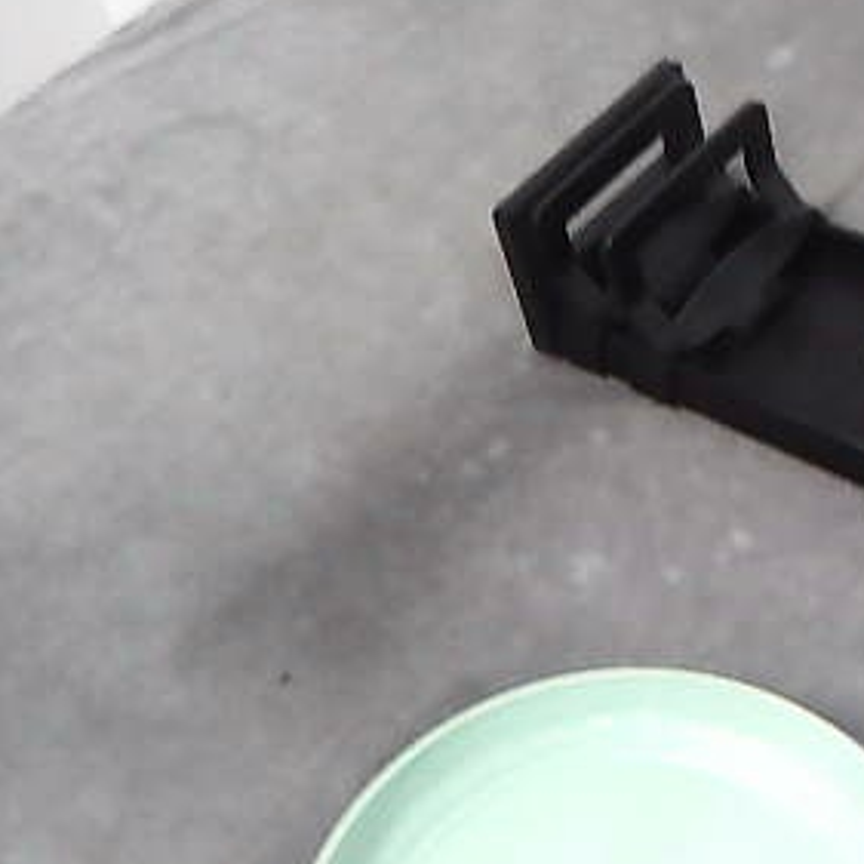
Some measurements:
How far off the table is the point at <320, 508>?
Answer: 0.0 inches
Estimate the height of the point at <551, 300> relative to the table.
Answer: 1.2 inches
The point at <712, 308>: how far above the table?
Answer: 0.8 inches
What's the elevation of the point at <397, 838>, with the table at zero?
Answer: 1.0 inches
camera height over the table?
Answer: 16.7 inches
